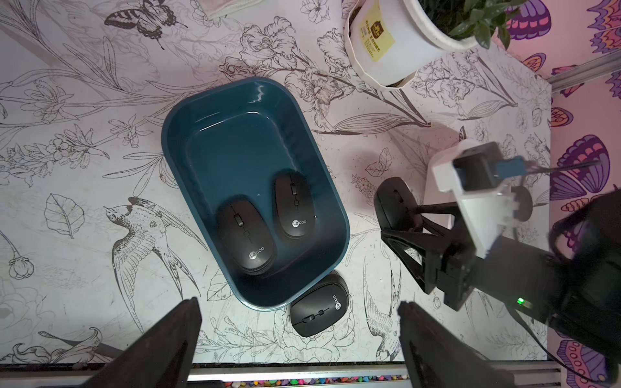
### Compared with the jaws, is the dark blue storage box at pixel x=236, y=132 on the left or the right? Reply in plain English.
Relative to the gripper, the dark blue storage box at pixel x=236, y=132 is on the left.

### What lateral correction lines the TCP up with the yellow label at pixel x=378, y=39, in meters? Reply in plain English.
The sideways correction needed to align the end effector with the yellow label at pixel x=378, y=39 is 0.118 m right.

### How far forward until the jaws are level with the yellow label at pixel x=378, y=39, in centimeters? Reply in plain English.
The remaining forward travel before the fingers are even with the yellow label at pixel x=378, y=39 is 32.7 cm.

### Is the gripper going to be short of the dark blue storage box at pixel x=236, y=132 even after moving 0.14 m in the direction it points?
Yes.

